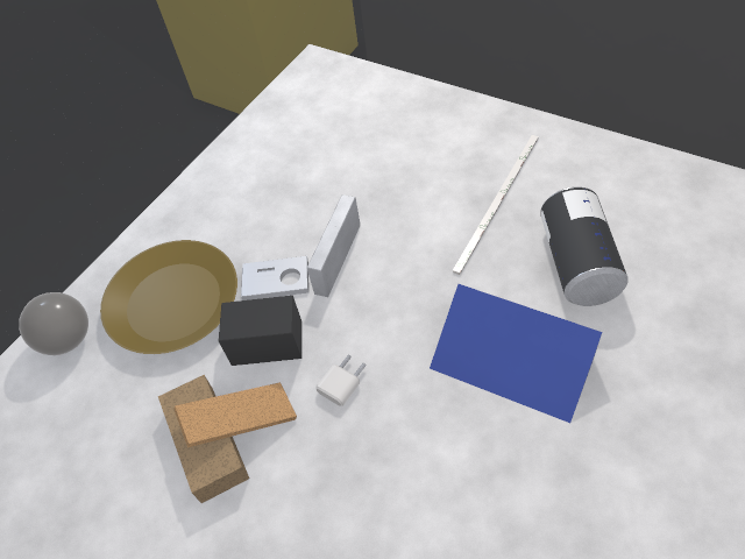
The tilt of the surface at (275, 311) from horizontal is 0 deg.
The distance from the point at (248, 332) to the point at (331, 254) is 13.0 cm.
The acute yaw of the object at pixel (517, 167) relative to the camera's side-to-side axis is 61 deg.
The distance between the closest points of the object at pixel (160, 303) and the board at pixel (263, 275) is 1.0 cm.
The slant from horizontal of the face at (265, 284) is 0 deg.
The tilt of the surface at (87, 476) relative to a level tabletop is 0 deg.
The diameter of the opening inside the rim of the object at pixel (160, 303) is 15.5 cm.
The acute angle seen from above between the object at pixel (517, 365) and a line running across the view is 27 deg.
